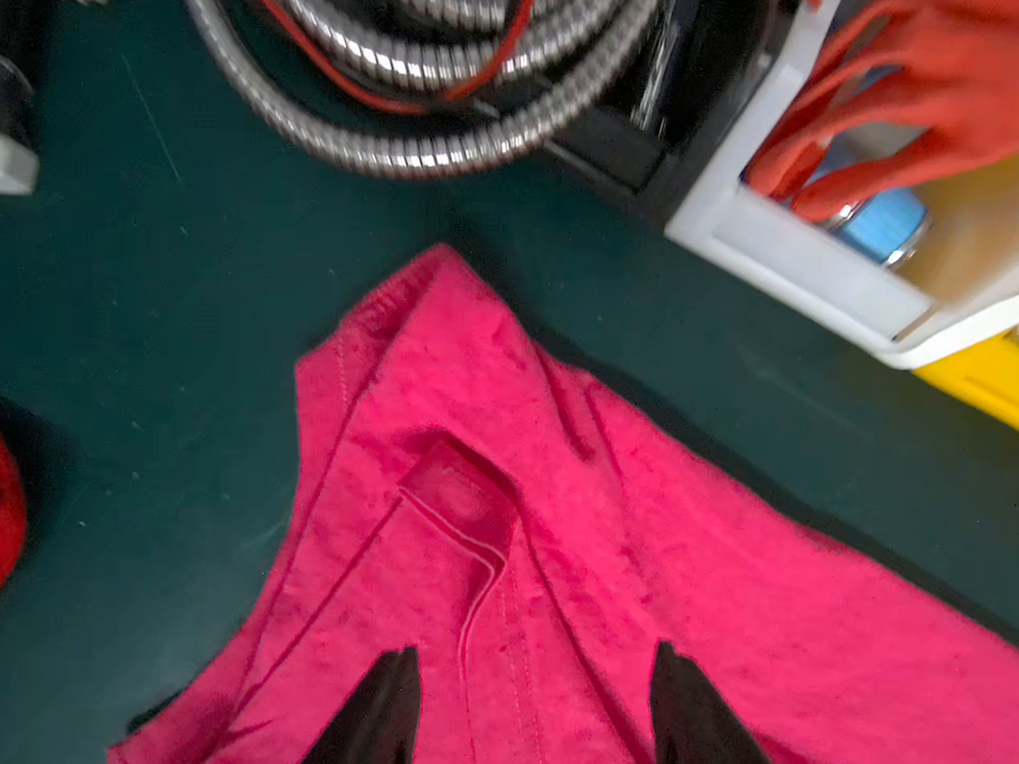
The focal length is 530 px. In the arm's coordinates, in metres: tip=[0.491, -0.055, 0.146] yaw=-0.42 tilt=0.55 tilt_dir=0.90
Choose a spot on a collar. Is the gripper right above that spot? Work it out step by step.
Collar: pixel (452, 493)
Where the gripper would land: (496, 546)
Gap right in the picture ≈ -0.017 m
Gap up in the picture ≈ 0.020 m
Picture right, in the arm's axes = (cos(yaw), sin(yaw)) = (cos(-0.42), sin(-0.42)) = (0.913, -0.408)
Picture up, in the arm's axes = (-sin(yaw), cos(yaw)) = (0.408, 0.913)
Move = gap right * picture right + gap up * picture up = -0.017 * (0.913, -0.408) + 0.020 * (0.408, 0.913) = (-0.007, 0.025) m
New position = tip + move = (0.491, -0.055) + (-0.007, 0.025) = (0.484, -0.030) m
Length of the move = sqrt((-0.007)^2 + 0.025^2) = 0.026 m
Lined up (within 0.02 m)? 0.026 >= 0.02, so no
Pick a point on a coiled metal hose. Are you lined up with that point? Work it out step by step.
Coiled metal hose: pixel (427, 154)
Where the gripper would land: (496, 546)
Gap right in the picture ≈ -0.026 m
Gap up in the picture ≈ 0.131 m
Picture right, in the arm's axes = (cos(yaw), sin(yaw)) = (cos(-0.42), sin(-0.42)) = (0.913, -0.408)
Picture up, in the arm's axes = (-sin(yaw), cos(yaw)) = (0.408, 0.913)
Move = gap right * picture right + gap up * picture up = -0.026 * (0.913, -0.408) + 0.131 * (0.408, 0.913) = (0.030, 0.130) m
New position = tip + move = (0.491, -0.055) + (0.030, 0.130) = (0.521, 0.075) m
Length of the move = sqrt(0.030^2 + 0.130^2) = 0.133 m
Lined up (within 0.02 m)? 0.133 >= 0.02, so no
